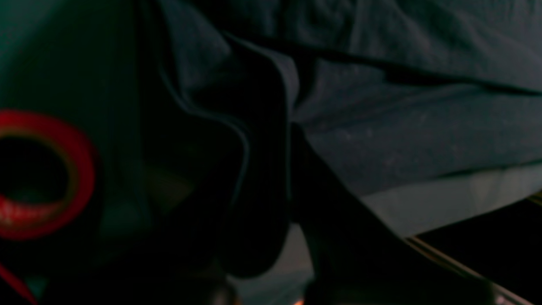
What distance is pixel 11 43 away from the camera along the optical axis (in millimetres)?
81

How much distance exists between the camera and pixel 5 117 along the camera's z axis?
0.274ft

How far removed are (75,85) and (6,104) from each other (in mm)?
23

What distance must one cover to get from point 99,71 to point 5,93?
1.22 inches

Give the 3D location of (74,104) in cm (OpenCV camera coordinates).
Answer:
(-7.7, -1.9, 9.3)

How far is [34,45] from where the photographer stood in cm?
8.4

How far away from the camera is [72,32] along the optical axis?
0.286 feet

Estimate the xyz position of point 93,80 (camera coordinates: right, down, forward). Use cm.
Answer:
(-7.0, -2.9, 9.4)

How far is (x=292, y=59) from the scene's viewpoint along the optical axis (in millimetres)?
126

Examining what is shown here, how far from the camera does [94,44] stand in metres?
0.091

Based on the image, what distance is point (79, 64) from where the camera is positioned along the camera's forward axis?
9.1cm

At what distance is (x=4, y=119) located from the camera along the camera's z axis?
3.29 inches

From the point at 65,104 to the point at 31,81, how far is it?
12 mm
